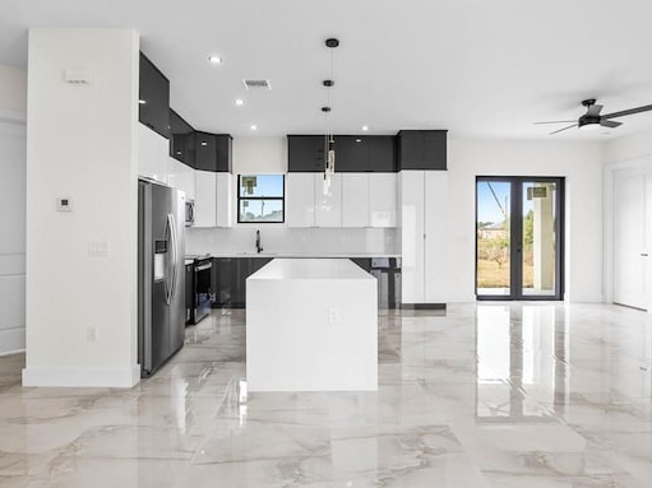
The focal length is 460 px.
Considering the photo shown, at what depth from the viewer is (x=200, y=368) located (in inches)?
154

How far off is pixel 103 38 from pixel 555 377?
4.45m

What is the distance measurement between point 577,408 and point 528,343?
1906 millimetres

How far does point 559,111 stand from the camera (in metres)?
5.90

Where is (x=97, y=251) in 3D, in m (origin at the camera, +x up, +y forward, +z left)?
(-0.06, 3.44, 1.75)

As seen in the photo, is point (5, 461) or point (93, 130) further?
point (93, 130)

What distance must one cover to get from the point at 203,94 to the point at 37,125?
6.57 feet

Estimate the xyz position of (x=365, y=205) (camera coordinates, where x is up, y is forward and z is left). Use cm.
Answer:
(60, 718, -62)

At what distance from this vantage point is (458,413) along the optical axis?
297cm

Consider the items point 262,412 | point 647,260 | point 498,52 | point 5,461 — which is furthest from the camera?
point 647,260

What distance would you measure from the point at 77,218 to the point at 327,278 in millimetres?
1973

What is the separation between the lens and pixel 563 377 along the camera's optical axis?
148 inches

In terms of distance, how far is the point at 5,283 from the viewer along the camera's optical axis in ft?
14.0

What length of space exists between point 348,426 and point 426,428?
1.51 ft

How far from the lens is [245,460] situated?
231 centimetres

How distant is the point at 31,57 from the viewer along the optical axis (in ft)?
11.1

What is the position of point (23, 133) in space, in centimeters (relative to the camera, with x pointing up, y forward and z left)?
(109, 437, 297)

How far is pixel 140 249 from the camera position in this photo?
358 centimetres

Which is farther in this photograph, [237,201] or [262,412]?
[237,201]

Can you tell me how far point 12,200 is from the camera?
14.2 ft

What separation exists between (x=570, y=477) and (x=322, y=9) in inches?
123

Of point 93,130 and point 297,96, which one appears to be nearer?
point 93,130

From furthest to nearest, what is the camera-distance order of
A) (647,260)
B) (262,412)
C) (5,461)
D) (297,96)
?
(647,260)
(297,96)
(262,412)
(5,461)
